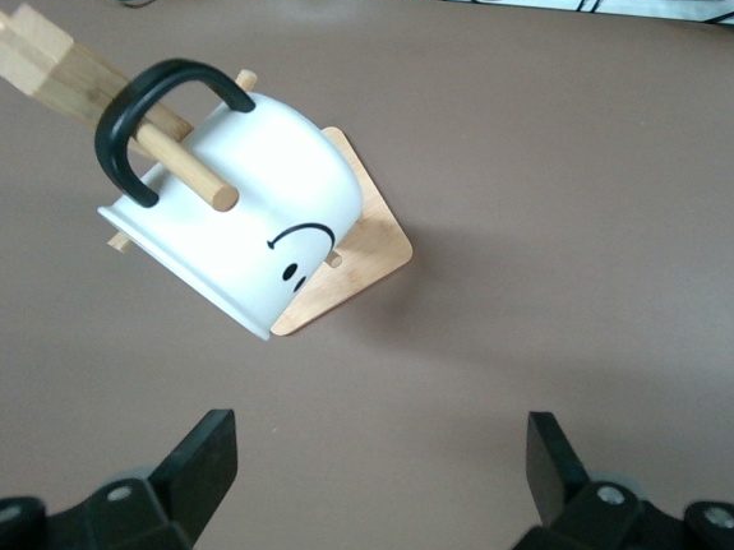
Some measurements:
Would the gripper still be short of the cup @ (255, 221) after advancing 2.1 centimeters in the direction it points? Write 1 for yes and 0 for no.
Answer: 1
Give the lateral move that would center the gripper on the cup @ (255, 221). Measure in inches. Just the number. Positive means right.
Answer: -2.2
